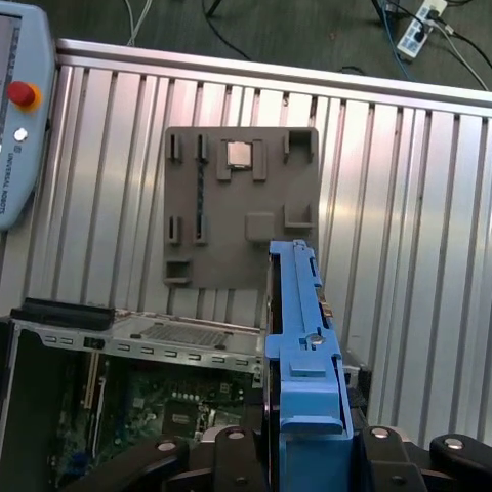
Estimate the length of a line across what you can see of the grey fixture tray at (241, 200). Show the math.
Real size ≈ 21.8 cm
Edge pixels: (240, 289), (243, 127)
Size in pixels = √((243 - 240)² + (289 - 127)²) = 162 px
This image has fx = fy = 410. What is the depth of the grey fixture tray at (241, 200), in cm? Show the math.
Distance = focal length · real size / size in pixels = 410 · 21.8 / 162 = 55.2 cm
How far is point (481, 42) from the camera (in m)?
1.436
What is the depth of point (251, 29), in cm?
143.0
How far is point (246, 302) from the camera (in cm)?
55.0
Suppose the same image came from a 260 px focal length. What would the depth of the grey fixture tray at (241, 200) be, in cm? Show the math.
Distance = focal length · real size / size in pixels = 260 · 21.8 / 162 = 35.0 cm
